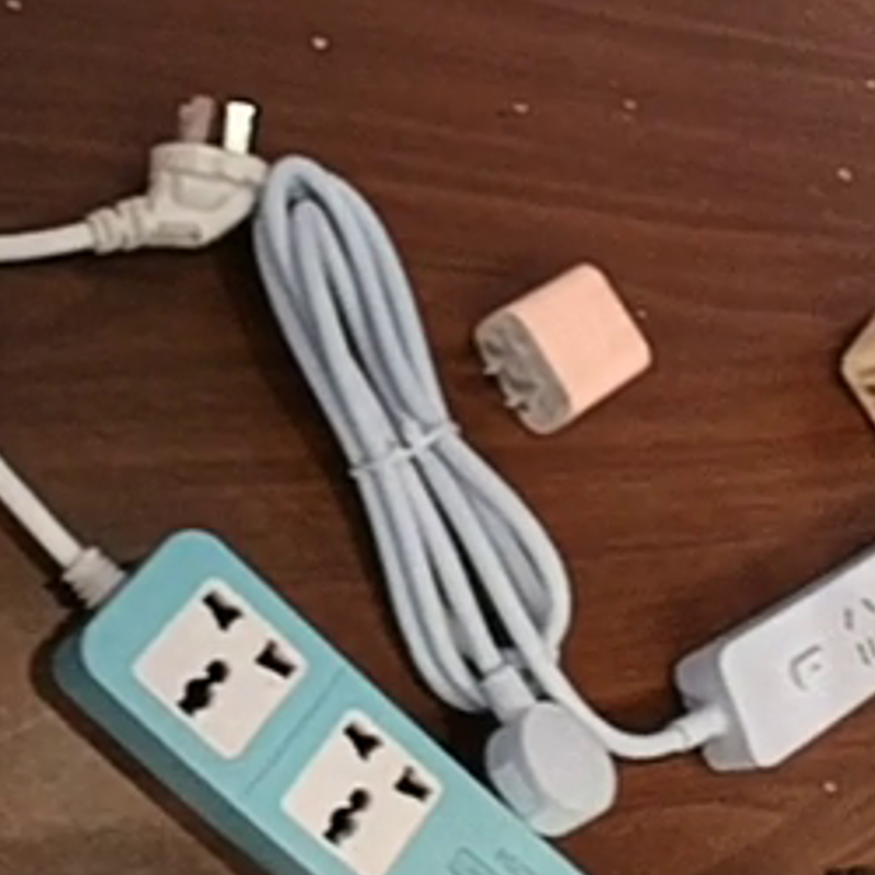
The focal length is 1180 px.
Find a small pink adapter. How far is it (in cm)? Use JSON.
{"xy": [565, 344], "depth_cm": 37.1}
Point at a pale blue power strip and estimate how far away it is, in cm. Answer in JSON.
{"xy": [852, 638], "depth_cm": 37.6}
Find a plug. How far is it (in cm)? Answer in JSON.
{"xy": [547, 768], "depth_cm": 29.7}
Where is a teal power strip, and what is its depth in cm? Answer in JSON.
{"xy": [327, 778], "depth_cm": 28.0}
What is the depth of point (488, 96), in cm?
44.2
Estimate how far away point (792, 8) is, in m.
0.570
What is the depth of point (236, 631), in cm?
28.7
